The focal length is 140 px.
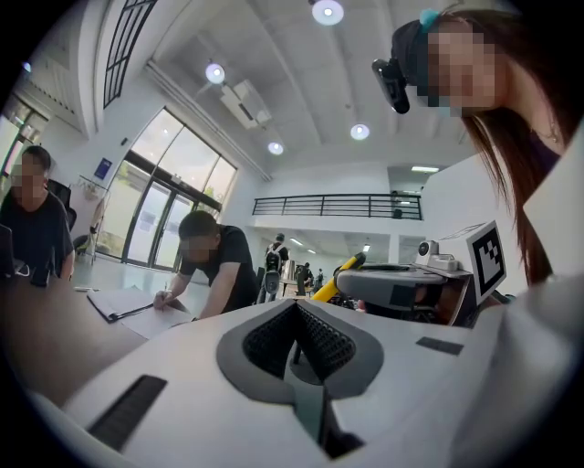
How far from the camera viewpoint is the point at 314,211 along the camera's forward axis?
4.330 meters

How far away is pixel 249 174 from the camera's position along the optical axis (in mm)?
5145

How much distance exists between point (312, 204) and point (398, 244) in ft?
9.011

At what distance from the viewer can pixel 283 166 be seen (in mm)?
5350

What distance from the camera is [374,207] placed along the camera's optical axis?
353.8cm

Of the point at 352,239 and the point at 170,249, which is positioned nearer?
the point at 170,249

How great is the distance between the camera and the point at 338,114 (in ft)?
11.217

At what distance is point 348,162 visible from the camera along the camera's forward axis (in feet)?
13.879

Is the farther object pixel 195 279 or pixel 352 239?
pixel 352 239

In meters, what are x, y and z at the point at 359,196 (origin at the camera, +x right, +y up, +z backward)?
(1.951, 1.065, -3.771)

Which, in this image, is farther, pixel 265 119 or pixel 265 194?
pixel 265 194

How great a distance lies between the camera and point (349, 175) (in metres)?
4.113

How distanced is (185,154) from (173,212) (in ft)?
5.561

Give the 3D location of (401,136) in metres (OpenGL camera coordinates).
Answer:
(3.769, 3.365, -3.478)

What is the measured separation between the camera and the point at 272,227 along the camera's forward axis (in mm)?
4663

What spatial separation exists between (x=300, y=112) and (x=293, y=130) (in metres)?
0.743

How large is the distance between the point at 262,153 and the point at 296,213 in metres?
3.091
